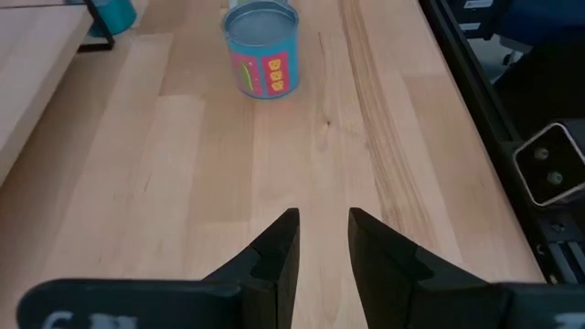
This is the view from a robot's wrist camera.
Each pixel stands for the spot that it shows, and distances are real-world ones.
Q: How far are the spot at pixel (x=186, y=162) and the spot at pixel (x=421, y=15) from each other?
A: 0.303 m.
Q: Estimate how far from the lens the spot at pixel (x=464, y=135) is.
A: 0.247 m.
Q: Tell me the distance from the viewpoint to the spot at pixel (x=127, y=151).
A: 0.250 m.
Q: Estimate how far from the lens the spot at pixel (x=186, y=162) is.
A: 0.243 m.
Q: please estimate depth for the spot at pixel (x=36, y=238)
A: 0.211 m.
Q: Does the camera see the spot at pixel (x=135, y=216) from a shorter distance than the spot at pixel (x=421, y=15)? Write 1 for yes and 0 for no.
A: 1
